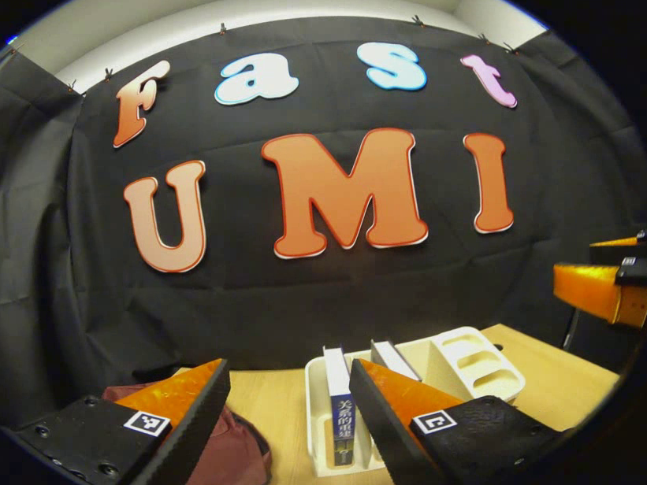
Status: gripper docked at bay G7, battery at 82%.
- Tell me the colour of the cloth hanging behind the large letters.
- The cloth is black.
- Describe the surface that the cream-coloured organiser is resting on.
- It is resting on a light wooden tabletop.
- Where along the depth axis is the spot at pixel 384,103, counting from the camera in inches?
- 22.2 inches.
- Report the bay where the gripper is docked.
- The gripper is docked at bay G7.
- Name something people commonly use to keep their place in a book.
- A bookmark.
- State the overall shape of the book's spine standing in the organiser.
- A tall, narrow rectangle.
